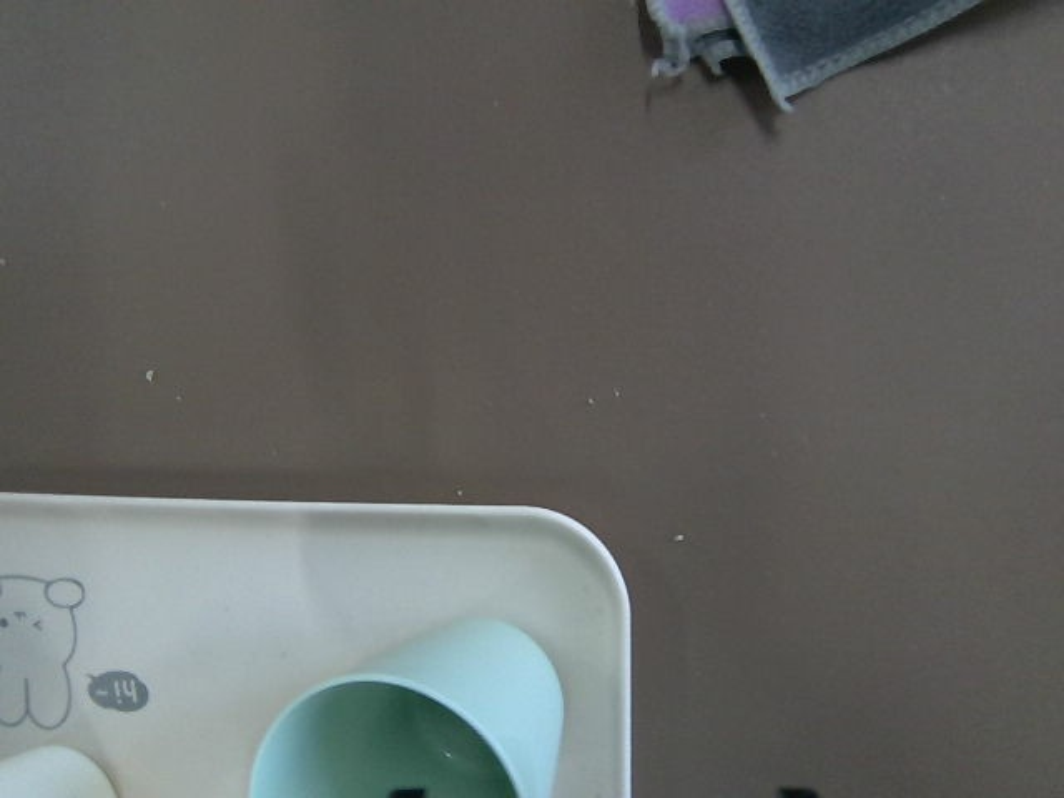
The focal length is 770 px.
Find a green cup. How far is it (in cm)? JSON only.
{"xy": [496, 689], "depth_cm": 22.6}
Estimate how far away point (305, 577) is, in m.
0.28
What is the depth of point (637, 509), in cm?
25.6
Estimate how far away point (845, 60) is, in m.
0.23
